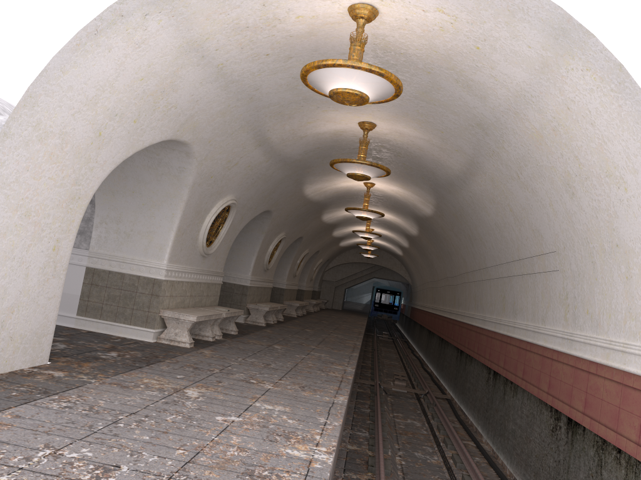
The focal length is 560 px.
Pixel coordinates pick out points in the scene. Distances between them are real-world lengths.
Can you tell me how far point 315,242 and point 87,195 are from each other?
1664cm

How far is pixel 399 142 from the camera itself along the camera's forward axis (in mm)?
9686

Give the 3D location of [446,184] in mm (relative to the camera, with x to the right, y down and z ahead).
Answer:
(2403, -1056, 10577)

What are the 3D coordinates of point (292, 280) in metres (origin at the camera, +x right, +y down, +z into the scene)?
(-1.13, 1.62, 21.93)

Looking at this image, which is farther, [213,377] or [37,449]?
[213,377]

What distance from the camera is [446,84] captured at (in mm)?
6536

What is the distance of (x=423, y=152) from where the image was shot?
380 inches

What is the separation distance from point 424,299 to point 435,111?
18432 millimetres

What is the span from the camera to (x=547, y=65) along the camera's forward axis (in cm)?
482

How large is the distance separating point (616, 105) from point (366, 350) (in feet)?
62.9

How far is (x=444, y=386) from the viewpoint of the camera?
16.1 metres

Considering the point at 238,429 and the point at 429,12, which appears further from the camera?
the point at 429,12

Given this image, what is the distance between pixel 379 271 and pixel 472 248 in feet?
76.2

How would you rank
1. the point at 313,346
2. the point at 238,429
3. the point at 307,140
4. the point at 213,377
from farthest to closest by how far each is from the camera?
the point at 313,346 → the point at 307,140 → the point at 213,377 → the point at 238,429

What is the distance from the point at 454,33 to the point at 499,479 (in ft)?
20.1

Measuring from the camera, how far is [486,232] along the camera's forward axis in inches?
405

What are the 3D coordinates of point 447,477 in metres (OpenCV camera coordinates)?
(1.83, 3.41, 7.98)

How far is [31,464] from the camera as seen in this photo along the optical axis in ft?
10.4

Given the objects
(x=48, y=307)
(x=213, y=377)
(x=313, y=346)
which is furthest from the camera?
(x=313, y=346)

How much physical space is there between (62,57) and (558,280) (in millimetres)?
6006

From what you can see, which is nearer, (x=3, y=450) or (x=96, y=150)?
(x=3, y=450)

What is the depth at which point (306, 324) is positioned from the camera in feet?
58.6

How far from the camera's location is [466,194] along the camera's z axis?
32.8ft
